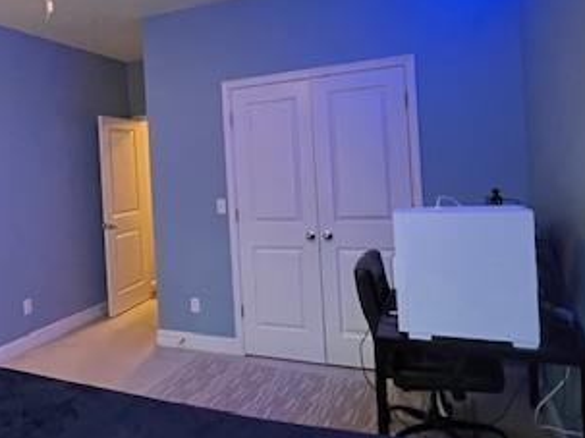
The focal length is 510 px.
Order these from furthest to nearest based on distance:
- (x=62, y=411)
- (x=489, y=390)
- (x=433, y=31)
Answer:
1. (x=433, y=31)
2. (x=489, y=390)
3. (x=62, y=411)

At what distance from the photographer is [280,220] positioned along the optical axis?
374 centimetres

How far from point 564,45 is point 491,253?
3.04 ft

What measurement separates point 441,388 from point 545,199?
45.1 inches

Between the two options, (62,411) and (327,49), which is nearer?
(62,411)

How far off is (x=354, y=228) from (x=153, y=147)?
1.65 m

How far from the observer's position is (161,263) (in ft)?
13.3

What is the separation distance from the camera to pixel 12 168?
3679mm

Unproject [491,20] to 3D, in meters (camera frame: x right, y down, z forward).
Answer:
(1.14, -1.21, 3.33)

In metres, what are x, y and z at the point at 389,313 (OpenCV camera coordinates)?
(0.40, 0.42, 2.55)

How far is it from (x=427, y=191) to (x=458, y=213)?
1.50 m

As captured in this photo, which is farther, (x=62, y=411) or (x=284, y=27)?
(x=284, y=27)

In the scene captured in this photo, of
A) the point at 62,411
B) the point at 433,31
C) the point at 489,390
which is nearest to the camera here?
the point at 62,411

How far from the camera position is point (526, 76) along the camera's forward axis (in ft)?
10.6

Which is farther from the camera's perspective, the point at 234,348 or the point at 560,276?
the point at 234,348

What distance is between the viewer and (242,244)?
12.6 feet

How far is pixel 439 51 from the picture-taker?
3.41 meters

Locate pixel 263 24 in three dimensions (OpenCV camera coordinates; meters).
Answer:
(-0.23, -1.40, 3.61)

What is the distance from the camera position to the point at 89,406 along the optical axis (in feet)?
4.92

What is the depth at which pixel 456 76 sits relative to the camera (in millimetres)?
3410

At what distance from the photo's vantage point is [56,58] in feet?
13.6

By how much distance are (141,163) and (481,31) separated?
11.2ft

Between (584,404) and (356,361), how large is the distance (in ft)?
5.69
